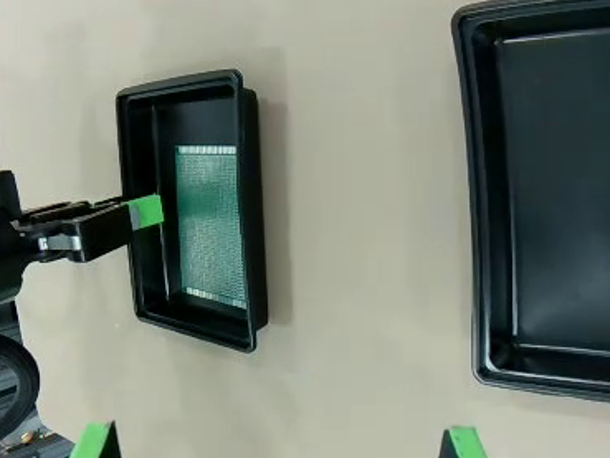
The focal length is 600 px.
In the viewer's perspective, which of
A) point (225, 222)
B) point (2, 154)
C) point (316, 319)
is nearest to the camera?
point (316, 319)

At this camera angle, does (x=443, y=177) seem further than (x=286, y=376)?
No

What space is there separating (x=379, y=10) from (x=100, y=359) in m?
0.45

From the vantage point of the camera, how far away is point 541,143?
28.5 centimetres

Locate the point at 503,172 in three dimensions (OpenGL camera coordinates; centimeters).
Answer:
(10.2, 3.0, -29.3)

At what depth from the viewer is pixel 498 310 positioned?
0.29 metres

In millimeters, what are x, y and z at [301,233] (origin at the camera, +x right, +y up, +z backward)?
(-2, -3, -393)

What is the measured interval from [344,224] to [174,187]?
6.32 inches

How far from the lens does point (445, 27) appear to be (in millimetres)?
309

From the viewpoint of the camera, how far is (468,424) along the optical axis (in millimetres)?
333

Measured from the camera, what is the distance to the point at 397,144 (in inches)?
13.40

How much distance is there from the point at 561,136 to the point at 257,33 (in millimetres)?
214

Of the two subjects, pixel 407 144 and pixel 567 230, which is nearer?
pixel 567 230

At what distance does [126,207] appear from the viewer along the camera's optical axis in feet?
1.31

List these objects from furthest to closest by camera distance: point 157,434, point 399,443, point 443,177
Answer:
point 157,434
point 399,443
point 443,177

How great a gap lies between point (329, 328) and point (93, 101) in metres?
0.31

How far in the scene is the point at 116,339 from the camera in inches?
21.75

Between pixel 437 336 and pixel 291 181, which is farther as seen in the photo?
pixel 291 181

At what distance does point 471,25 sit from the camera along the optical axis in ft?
0.89

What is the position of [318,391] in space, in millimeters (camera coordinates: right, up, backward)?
(10, -113, -402)

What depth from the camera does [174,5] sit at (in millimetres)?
437

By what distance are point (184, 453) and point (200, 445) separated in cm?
3.1

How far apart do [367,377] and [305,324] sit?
5.8 centimetres
